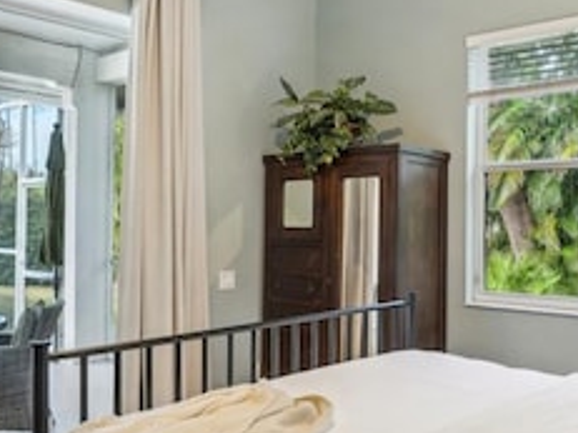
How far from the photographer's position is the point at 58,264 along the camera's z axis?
390 centimetres

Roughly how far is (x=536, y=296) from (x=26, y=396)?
268 centimetres

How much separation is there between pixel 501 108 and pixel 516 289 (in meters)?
1.00

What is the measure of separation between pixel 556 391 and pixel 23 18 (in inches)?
121

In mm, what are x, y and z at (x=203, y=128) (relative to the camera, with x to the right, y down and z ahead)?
(-455, -490, 4129)

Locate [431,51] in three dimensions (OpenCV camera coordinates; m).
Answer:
(0.84, -0.95, 4.12)

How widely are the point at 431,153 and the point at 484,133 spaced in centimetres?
36

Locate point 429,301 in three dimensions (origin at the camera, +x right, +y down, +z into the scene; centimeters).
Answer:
(78, 47, 391)

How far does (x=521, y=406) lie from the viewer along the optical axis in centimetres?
191

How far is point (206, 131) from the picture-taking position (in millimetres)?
4183

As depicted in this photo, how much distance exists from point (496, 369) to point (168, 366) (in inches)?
74.4

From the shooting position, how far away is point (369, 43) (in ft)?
14.5

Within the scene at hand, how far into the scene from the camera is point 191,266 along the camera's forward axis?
154 inches

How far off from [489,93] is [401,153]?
65 cm

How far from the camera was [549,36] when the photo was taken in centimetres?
369

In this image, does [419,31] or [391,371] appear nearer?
[391,371]

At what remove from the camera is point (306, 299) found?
4.06 metres

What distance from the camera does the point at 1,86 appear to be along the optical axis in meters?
3.73

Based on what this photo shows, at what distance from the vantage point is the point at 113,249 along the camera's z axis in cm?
402

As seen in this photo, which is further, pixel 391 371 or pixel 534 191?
pixel 534 191
